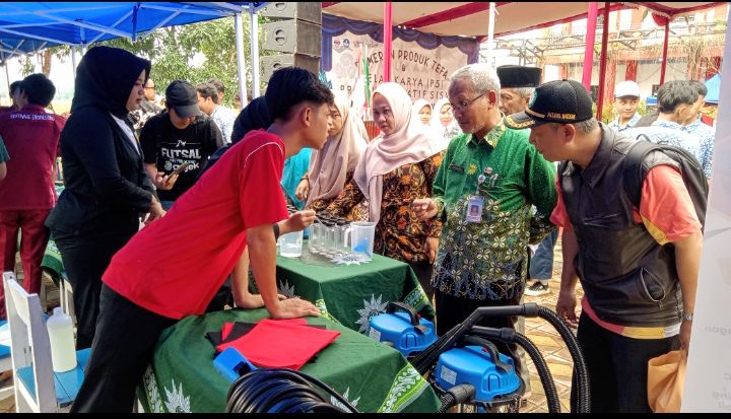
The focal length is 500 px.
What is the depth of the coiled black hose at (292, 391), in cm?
82.1
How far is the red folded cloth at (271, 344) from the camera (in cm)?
144.9
